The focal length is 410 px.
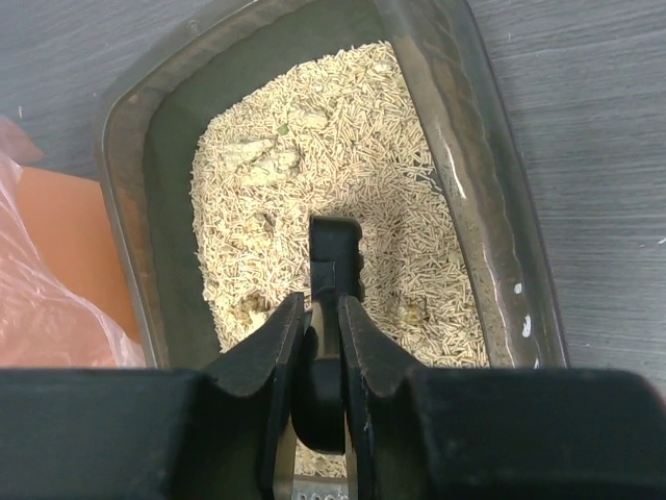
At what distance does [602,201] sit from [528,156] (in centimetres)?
4.7

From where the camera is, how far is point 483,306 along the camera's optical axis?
17.2 cm

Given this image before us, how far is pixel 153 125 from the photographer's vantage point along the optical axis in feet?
1.010

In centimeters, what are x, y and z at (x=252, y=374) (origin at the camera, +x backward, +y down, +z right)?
(-7.6, 2.2, -1.4)

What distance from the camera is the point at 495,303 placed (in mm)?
172

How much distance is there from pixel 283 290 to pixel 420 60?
0.601ft

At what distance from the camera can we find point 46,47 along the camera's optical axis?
0.488 m

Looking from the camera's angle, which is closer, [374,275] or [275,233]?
[374,275]

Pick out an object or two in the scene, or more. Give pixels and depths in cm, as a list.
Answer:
- litter [271, 219]: 30.2 cm

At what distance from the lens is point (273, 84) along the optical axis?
0.310m

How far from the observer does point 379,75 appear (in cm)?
27.3

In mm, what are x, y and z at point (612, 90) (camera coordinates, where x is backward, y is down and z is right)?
(-223, -91, 157)

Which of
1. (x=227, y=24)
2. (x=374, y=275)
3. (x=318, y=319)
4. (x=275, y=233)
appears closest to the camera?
(x=318, y=319)

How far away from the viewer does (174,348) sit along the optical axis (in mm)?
293

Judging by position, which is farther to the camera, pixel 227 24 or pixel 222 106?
pixel 222 106

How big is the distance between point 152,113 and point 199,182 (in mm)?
65

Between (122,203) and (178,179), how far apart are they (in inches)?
2.84

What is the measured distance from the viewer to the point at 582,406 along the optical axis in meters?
0.032
